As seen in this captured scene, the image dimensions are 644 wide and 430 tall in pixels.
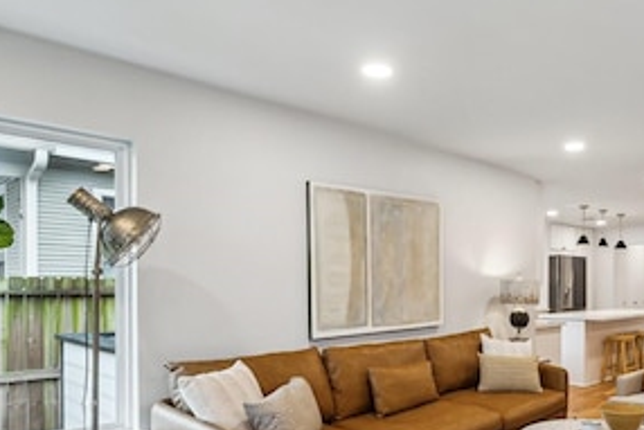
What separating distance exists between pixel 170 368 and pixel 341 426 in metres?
1.01

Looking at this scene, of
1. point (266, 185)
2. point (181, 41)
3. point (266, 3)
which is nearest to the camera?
point (266, 3)

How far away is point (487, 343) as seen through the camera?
435cm

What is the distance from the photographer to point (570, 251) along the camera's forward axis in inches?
371

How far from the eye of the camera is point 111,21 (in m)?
2.96

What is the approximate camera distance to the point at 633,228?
9.50m

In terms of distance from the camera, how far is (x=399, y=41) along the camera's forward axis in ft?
9.39

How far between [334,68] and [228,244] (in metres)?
1.20

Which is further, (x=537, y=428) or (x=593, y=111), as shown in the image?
(x=593, y=111)

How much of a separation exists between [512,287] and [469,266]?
514 mm

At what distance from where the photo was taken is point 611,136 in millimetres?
4130

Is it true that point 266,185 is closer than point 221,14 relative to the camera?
No

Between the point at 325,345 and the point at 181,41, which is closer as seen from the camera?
the point at 181,41

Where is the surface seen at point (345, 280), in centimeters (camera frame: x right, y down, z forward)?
(20, 48, 409)

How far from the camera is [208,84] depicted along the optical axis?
3.71 meters

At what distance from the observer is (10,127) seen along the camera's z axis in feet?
10.5

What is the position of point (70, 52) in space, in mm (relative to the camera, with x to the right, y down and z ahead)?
(-1149, -744, 3334)

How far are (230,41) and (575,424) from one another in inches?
106

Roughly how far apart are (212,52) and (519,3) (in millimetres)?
1564

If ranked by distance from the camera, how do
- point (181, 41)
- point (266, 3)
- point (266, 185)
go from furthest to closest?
1. point (266, 185)
2. point (181, 41)
3. point (266, 3)

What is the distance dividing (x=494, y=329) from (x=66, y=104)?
3.75 metres

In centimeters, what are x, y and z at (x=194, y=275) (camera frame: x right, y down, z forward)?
(-68, 38, 351)

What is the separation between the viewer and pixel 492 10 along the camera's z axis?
2442mm
